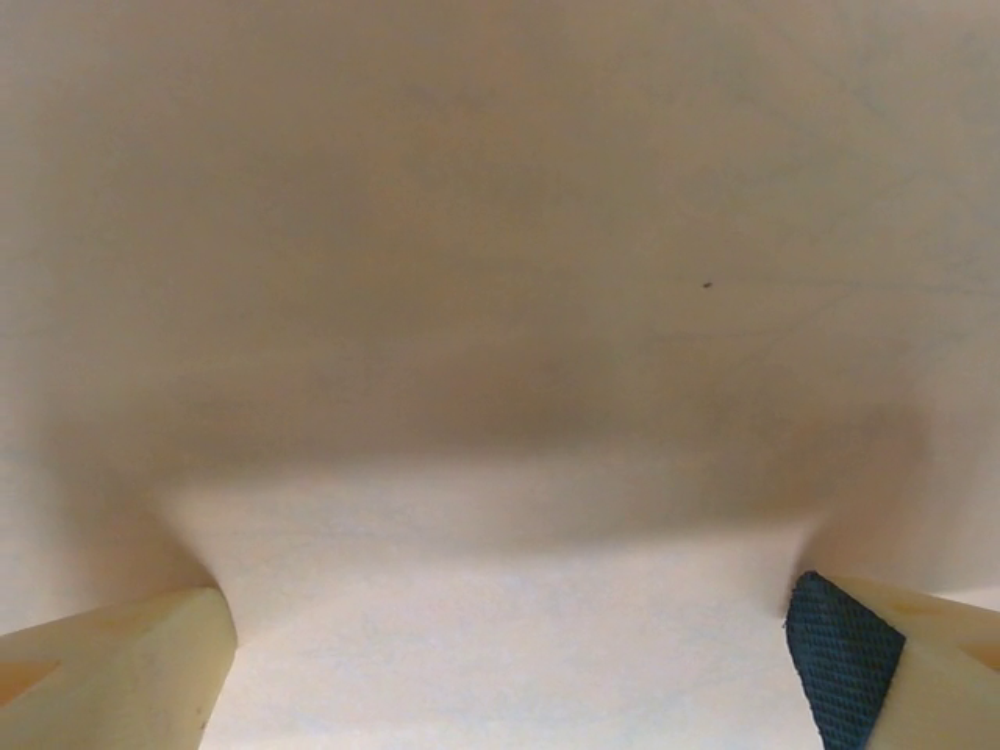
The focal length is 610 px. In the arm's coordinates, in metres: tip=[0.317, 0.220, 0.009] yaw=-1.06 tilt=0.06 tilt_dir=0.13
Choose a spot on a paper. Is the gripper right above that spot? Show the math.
Paper: pixel (494, 332)
Where the gripper would land: (511, 599)
Error right in the image ≈ -0.002 m
Error up in the image ≈ 0.044 m
Image right, in the arm's axes = (cos(yaw), sin(yaw)) = (cos(-1.06), sin(-1.06)) = (0.489, -0.872)
Image up, in the arm's axes = (-sin(yaw), cos(yaw)) = (0.872, 0.489)
Move = error right × image right + error up × image up = -0.002 × (0.489, -0.872) + 0.044 × (0.872, 0.489) = (0.037, 0.023) m
New position = tip + move = (0.317, 0.220) + (0.037, 0.023) = (0.354, 0.243) m
Length of the move = √(0.037² + 0.023²) = 0.044 m
Lined up (within 0.02 m)? 0.044 ≥ 0.02, so no
